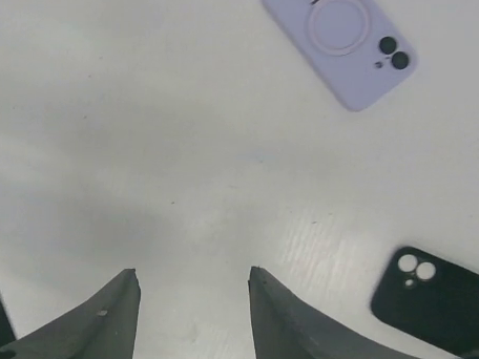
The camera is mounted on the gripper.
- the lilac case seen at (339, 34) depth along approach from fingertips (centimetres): 29.5
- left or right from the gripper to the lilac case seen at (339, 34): right
